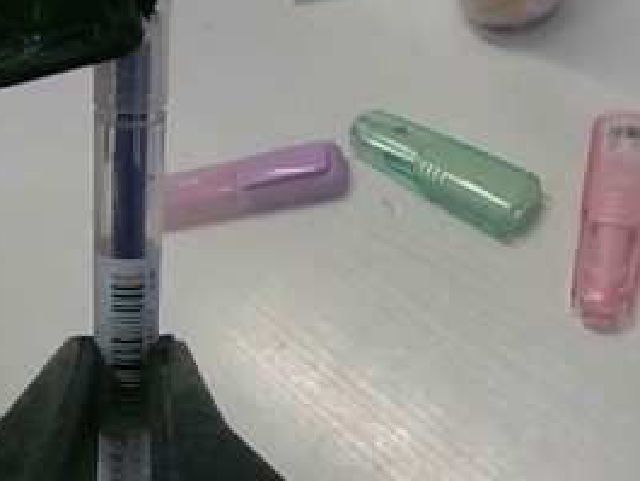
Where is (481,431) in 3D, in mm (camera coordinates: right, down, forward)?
(57, 69, 358)

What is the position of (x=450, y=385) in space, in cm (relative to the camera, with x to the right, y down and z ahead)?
(4.7, 5.4, 36.8)

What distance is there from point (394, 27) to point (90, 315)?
7.54 inches

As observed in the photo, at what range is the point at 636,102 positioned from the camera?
0.401 meters

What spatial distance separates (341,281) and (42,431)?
301 millimetres

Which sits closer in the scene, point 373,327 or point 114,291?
point 114,291

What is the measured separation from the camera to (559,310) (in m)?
0.371

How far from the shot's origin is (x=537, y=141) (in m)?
0.404

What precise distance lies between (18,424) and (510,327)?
0.952ft

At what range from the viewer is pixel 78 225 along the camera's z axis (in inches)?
17.43

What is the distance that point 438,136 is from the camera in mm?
406

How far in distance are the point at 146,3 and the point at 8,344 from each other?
0.340m

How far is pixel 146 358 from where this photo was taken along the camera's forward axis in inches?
5.25

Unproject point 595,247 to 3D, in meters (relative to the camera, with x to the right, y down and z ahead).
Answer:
(0.100, 0.003, 0.370)

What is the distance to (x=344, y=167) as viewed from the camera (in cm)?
41.4

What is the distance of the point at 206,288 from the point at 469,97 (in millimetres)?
139

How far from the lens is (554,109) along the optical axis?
409 millimetres

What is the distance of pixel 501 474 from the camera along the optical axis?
1.149 ft
